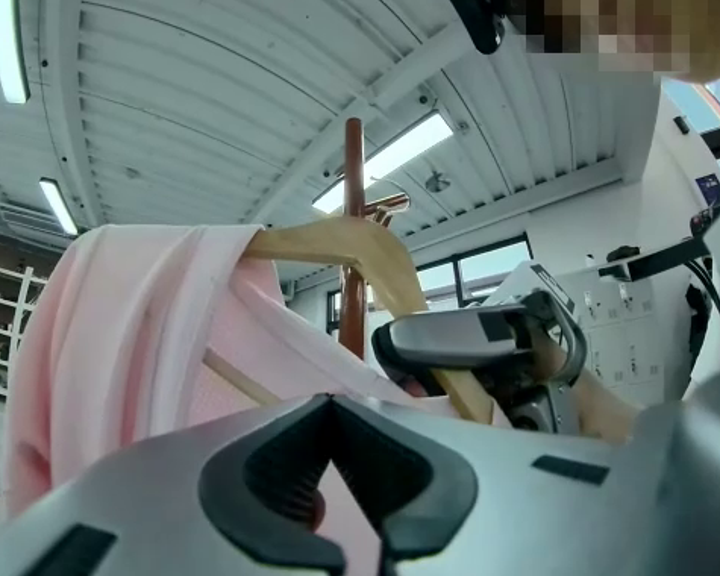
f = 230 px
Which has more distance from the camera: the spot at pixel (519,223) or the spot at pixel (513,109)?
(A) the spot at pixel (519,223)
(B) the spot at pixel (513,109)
A
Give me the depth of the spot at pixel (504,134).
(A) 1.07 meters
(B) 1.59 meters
B
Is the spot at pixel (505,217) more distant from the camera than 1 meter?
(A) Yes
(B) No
A
